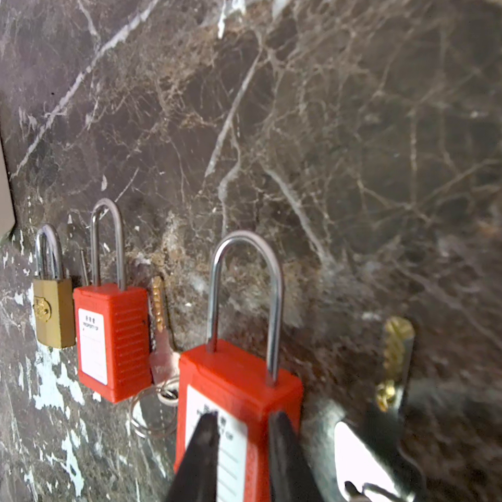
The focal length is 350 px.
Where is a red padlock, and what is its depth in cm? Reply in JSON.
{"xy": [230, 376], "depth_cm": 10.7}
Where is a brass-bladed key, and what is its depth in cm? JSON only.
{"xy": [395, 352], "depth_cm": 8.9}
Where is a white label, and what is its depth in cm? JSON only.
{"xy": [233, 465], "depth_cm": 10.4}
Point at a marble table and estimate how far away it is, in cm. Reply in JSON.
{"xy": [447, 135], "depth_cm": 8.0}
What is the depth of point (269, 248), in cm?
11.2
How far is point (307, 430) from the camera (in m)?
0.11
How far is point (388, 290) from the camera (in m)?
0.09
